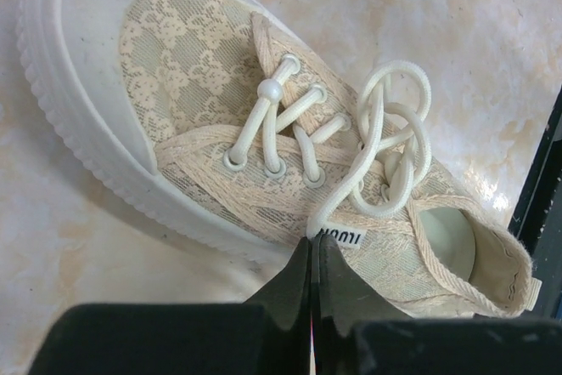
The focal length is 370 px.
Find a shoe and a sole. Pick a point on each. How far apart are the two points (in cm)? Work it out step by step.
Shoe: pixel (199, 107), depth ≈ 14.4 cm
Sole: pixel (141, 187), depth ≈ 13.3 cm
Gap in the image plane ≈ 3.6 cm
Depth gap = 14.4 − 13.3 = 1.1 cm
Straight-line distance = √(gap in the image plane² + depth gap²) = √(3.6² + 1.1²) = 3.8 cm
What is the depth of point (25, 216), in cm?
14.5
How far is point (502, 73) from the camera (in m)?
0.304
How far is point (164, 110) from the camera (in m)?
0.127
